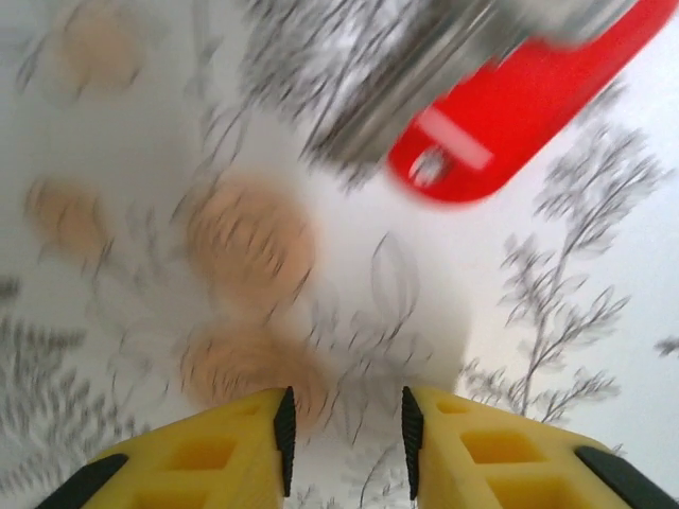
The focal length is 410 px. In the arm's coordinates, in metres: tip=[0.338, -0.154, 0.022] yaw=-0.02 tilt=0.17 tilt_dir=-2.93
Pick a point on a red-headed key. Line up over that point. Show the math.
Red-headed key: at (482, 132)
Going straight down, the gripper lands at: (355, 382)
Offset right in the image ≈ 0.021 m
Offset up in the image ≈ 0.060 m
Image right, in the arm's axes = (cos(yaw), sin(yaw)) = (cos(-0.02), sin(-0.02)) = (1.000, -0.020)
Image up, in the arm's axes = (-sin(yaw), cos(yaw)) = (0.020, 1.000)
Move = offset right × image right + offset up × image up = 0.021 × (1.000, -0.020) + 0.060 × (0.020, 1.000) = (0.022, 0.060) m
Target = tip + move = (0.338, -0.154) + (0.022, 0.060) = (0.360, -0.094) m
Length of the move = √(0.022² + 0.060²) = 0.064 m
Lined up to begin with (within 0.02 m)? 0.064 ≥ 0.02, so no
